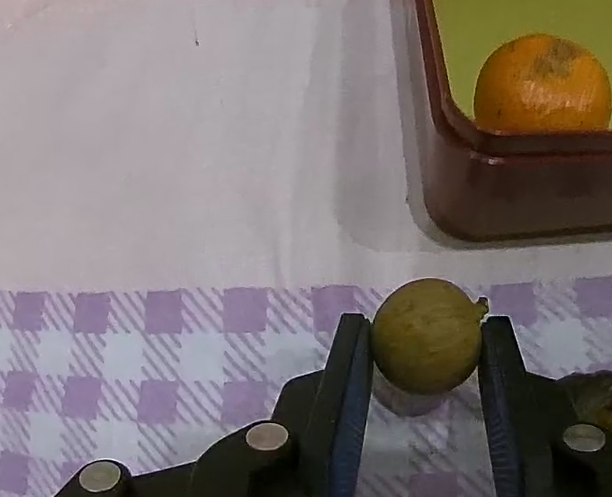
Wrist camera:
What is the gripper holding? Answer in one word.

Fruit

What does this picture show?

A black gripper holds a round, brownish-green fruit over a pale cloth with a purple checked border, near a reddish-brown container with an orange fruit inside.

Give me the range from the camera to the spot at (579, 62).

Approx. 137 mm

Give the depth of the spot at (45, 112) relative to the camera.

Approx. 198 mm

Where along the depth axis is the spot at (278, 207), counting from the camera?

Approx. 168 mm

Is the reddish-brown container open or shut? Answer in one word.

Open

nearer the camera? the brown fruit at (427, 335) or the spot at (600, 280)

The brown fruit at (427, 335)

